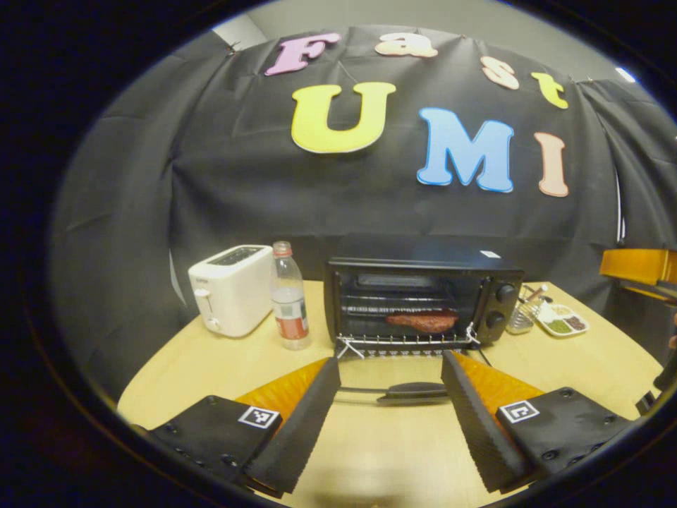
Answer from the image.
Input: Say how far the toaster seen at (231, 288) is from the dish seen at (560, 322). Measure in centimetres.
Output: approx. 80.9cm
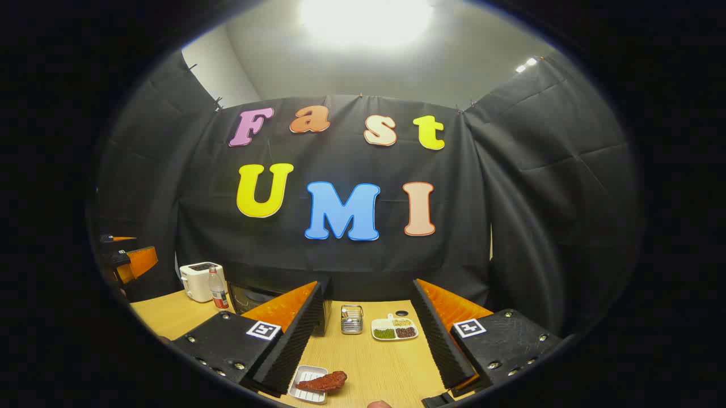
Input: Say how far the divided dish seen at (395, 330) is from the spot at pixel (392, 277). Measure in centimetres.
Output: approx. 33.3cm
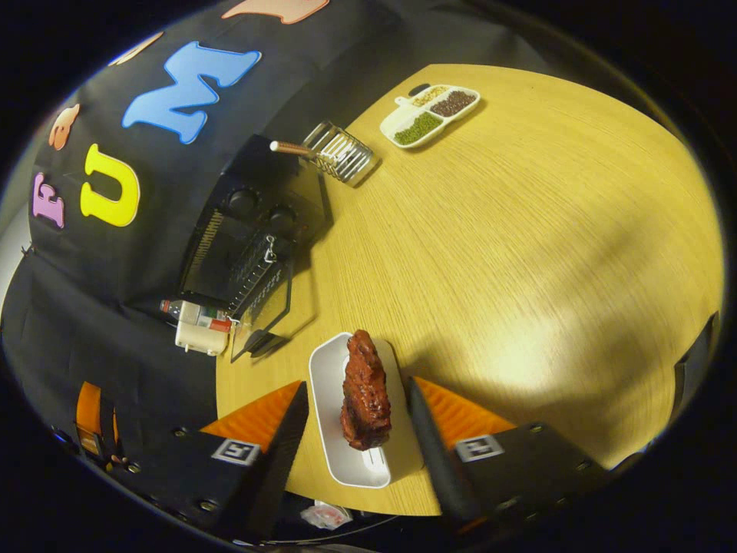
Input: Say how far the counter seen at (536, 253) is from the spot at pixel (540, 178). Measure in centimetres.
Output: approx. 7.5cm
